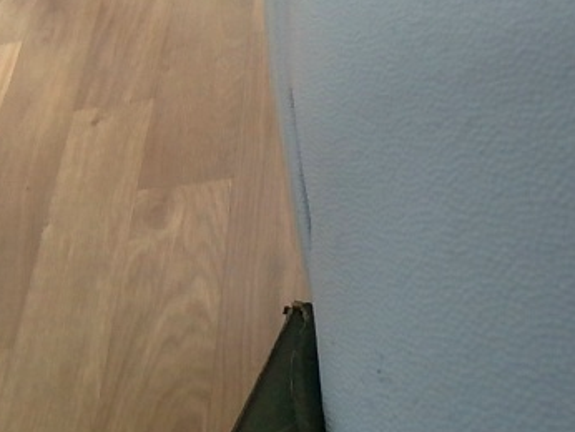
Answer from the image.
(1) How far is the surface at (105,226) from me, looking through this camera in inches? Roughly is fine. Just the number.
Solution: 28
(2) does the surface at (95,78) exceed 10 inches in distance from the camera
Solution: Yes
(3) Tell me if the surface at (90,284) is nearer to the camera than 42 inches.
Solution: Yes
